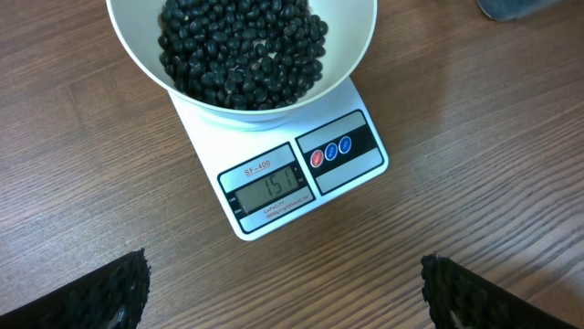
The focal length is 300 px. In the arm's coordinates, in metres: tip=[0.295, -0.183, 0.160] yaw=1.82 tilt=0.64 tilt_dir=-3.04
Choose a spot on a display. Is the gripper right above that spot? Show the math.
Display: pixel (271, 186)
Going straight down, the gripper lands at: (269, 235)
Offset right in the image: about 0.000 m
Offset up in the image: about 0.041 m
Image right, in the arm's axes = (cos(yaw), sin(yaw)) = (cos(1.82), sin(1.82)) = (-0.247, 0.969)
Image up, in the arm's axes = (-sin(yaw), cos(yaw)) = (-0.969, -0.247)
Move = offset right * image right + offset up * image up = 0.000 * (-0.247, 0.969) + 0.041 * (-0.969, -0.247) = (-0.040, -0.010) m
Goal = tip + move = (0.295, -0.183) + (-0.040, -0.010) = (0.255, -0.193) m
Length of the move = sqrt((-0.040)^2 + (-0.010)^2) = 0.041 m
Lined up (within 0.02 m)? 0.041 >= 0.02, so no
